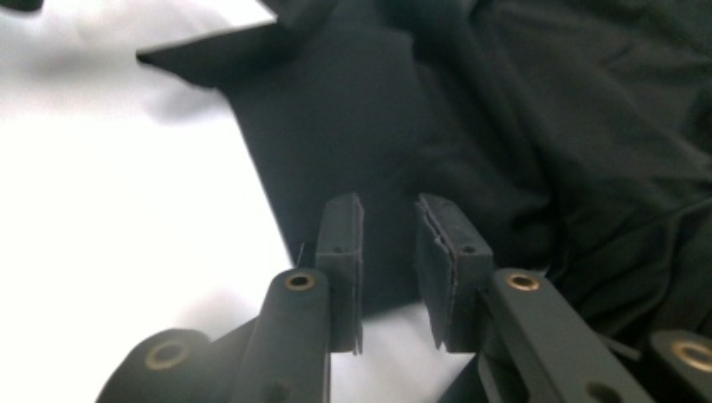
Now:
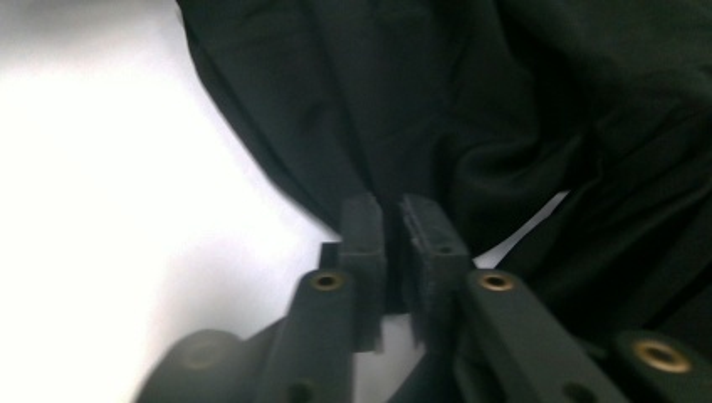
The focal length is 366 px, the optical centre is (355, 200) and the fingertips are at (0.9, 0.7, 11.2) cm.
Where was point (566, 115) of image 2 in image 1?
[539, 206]
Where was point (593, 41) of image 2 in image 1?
[562, 140]
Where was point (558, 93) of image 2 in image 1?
[532, 184]
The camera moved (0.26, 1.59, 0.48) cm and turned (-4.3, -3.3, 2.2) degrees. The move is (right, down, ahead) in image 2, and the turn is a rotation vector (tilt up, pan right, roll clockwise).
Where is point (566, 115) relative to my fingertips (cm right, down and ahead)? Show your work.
Same point in image 1: (539, 206)
Lens distortion: small
Without the rotation = (539, 206) rotated by (4.3, 3.3, -2.2) degrees = (566, 171)
Disparity in y = 171 − 115 = 56 px
Pixels from centre = 171 − 200 = -29 px
Depth = (focal length × move down − pixels from centre × move ahead) ÷ disparity = (366 × 1.59 − (-29) × 0.48) ÷ 56 = (581.94 − (-13.92)) ÷ 56 = 595.86 ÷ 56 = 10.6 cm
Right of the camera = (x − centre x) × depth ÷ focal length = (566 − 355) × 10.6 ÷ 366 = 6.1 cm
Down from the camera = (y − centre y) × depth ÷ focal length = (115 − 200) × 10.6 ÷ 366 = -2.5 cm
From the fingertips = (right, down, depth) − fingertips = (6.1, -2.5, 10.6) − (0.9, 0.7, 11.2) = (5.2, -3.2, -0.6) cm
Would the fingertips close on that exact spot? no
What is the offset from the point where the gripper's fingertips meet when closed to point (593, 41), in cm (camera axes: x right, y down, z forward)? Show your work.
Same point in image 1: (562, 140)
Lens distortion: small
Without the rotation = (562, 140) rotated by (4.3, 3.3, -2.2) degrees = (591, 100)
Disparity in y = 100 − 41 = 59 px
Pixels from centre = 100 − 200 = -100 px
Depth = (focal length × move down − pixels from centre × move ahead) ÷ disparity = (366 × 1.59 − (-100) × 0.48) ÷ 59 = (581.94 − (-48)) ÷ 59 = 629.94 ÷ 59 = 10.7 cm
Right of the camera = (x − centre x) × depth ÷ focal length = (593 − 355) × 10.7 ÷ 366 = 7.0 cm
Down from the camera = (y − centre y) × depth ÷ focal length = (41 − 200) × 10.7 ÷ 366 = -4.6 cm
From the fingertips = (right, down, depth) − fingertips = (7.0, -4.6, 10.7) − (0.9, 0.7, 11.2) = (6.1, -5.3, -0.5) cm
Would the fingertips close on that exact spot? no
